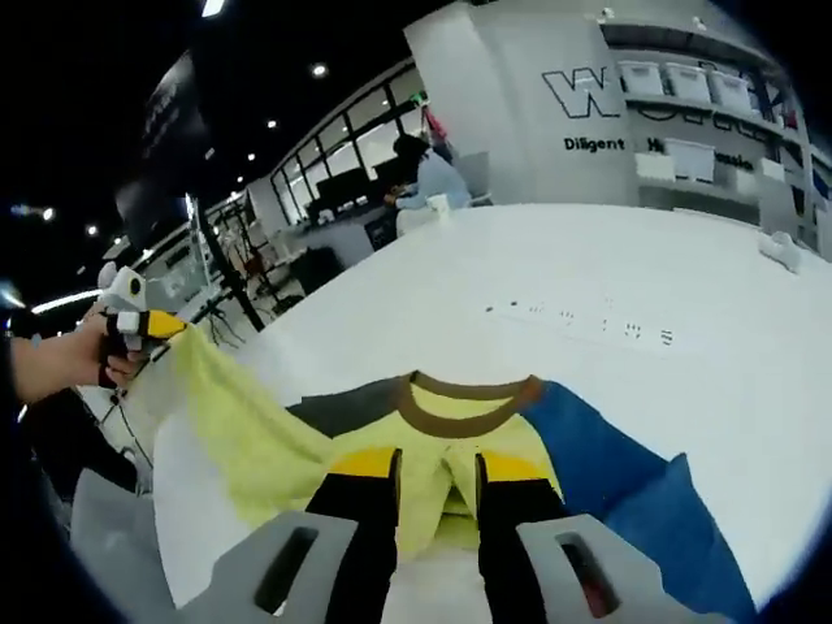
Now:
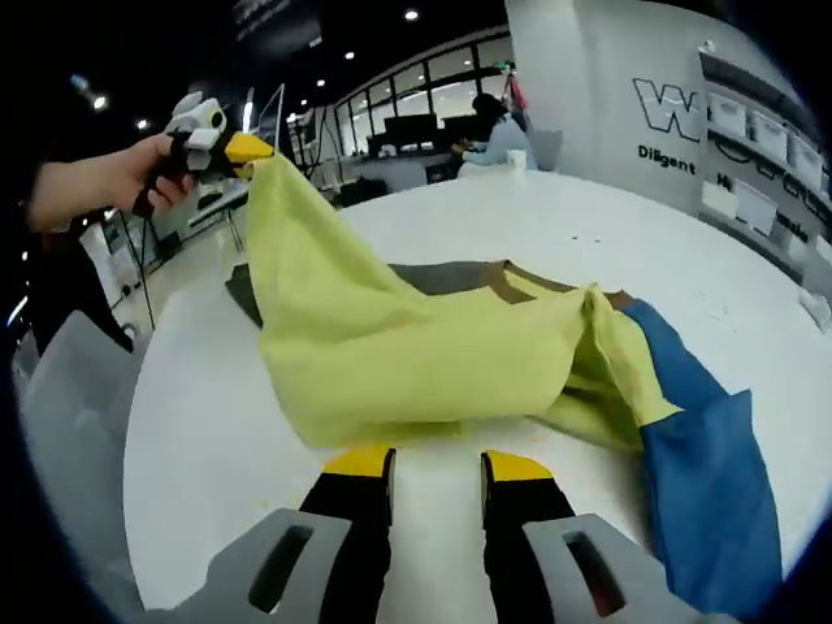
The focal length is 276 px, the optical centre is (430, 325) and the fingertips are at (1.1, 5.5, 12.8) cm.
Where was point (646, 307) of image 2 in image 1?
[559, 391]
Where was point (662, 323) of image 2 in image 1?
[577, 406]
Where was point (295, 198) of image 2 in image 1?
[216, 371]
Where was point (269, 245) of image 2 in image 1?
[209, 413]
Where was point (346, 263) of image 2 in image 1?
[266, 424]
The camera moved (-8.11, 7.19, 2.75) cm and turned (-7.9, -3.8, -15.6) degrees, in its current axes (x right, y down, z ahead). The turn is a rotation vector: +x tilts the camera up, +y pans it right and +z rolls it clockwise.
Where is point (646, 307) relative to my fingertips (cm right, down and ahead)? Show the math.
In image 1: (559, 391)
Lens distortion: too large to triangulate
Estimated depth ≈ 18.1 cm
Right of the camera ≈ 18.3 cm
Down from the camera ≈ -1.5 cm
From the fingertips = (right, down, depth) - fingertips = (18.3, -1.5, 18.1) - (1.1, 5.5, 12.8) = (17.2, -7.0, 5.3) cm
Would the fingertips close on that exact spot? no
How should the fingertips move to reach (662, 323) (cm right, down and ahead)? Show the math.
In image 1: (577, 406)
Lens distortion: too large to triangulate
Estimated depth ≈ 16.8 cm
Right of the camera ≈ 19.1 cm
Down from the camera ≈ -0.2 cm
From the fingertips = (right, down, depth) - fingertips = (19.1, -0.2, 16.8) - (1.1, 5.5, 12.8) = (18.0, -5.7, 4.0) cm
Would the fingertips close on that exact spot? no
